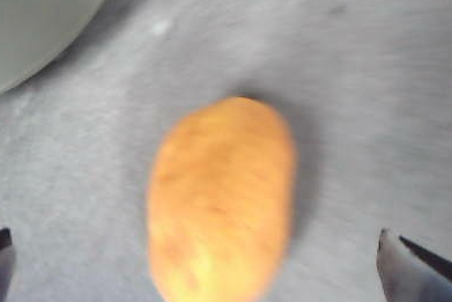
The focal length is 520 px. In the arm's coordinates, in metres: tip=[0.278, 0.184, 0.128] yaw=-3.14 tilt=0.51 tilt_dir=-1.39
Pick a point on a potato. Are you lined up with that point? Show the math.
Potato: at (221, 208)
Going straight down, the gripper lands at: (214, 232)
Gap right in the image ≈ 0.003 m
Gap up in the image ≈ 0.009 m
Image right, in the arm's axes = (cos(yaw), sin(yaw)) = (cos(-3.14), sin(-3.14)) = (-1.000, -0.002)
Image up, in the arm's axes = (-sin(yaw), cos(yaw)) = (0.002, -1.000)
Move = gap right × image right + gap up × image up = 0.003 × (-1.000, -0.002) + 0.009 × (0.002, -1.000) = (-0.003, -0.009) m
New position = tip + move = (0.278, 0.184) + (-0.003, -0.009) = (0.275, 0.175) m
Length of the move = √((-0.003)² + (-0.009)²) = 0.009 m
Lined up (within 0.02 m)? 0.009 < 0.02, so yes
